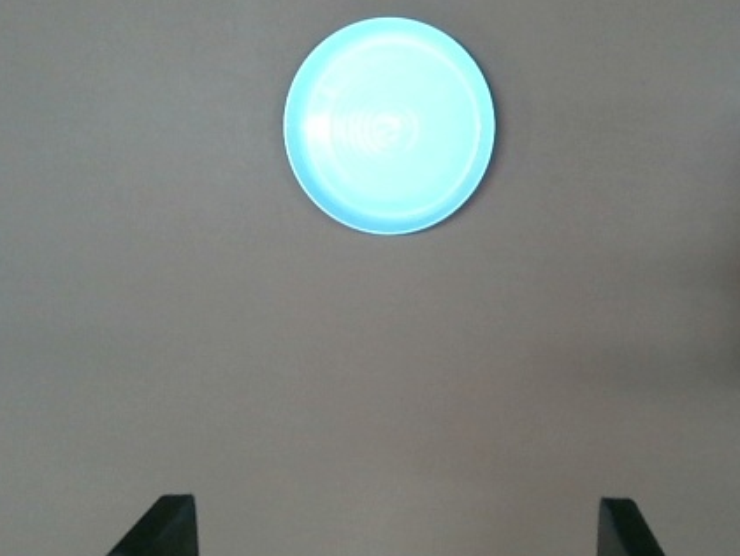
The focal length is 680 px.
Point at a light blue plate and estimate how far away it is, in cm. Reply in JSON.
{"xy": [389, 104], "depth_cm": 59.9}
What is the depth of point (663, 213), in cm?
60.0
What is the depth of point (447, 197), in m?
0.604
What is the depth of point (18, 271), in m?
0.655
